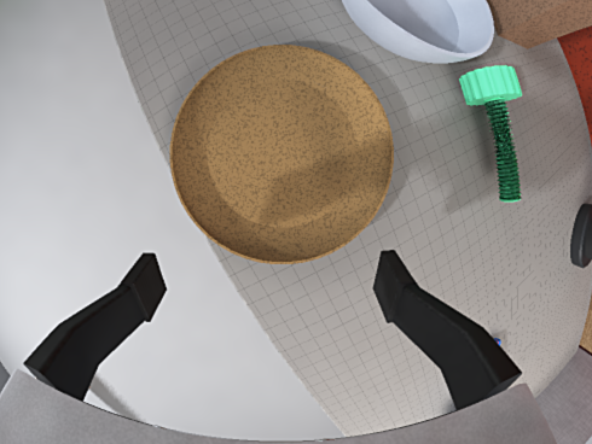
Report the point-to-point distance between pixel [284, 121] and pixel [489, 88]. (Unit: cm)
approximately 14.2 cm
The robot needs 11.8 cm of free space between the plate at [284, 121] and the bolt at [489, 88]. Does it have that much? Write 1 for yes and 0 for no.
0
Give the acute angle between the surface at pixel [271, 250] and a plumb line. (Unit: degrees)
approximately 58 degrees
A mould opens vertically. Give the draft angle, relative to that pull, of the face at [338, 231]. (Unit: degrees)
approximately 60 degrees
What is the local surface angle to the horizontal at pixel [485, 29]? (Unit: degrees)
approximately 81 degrees
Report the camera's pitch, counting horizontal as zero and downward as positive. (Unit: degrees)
approximately 79 degrees
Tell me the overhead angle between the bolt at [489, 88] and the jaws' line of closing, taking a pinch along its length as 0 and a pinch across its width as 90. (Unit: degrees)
approximately 77 degrees
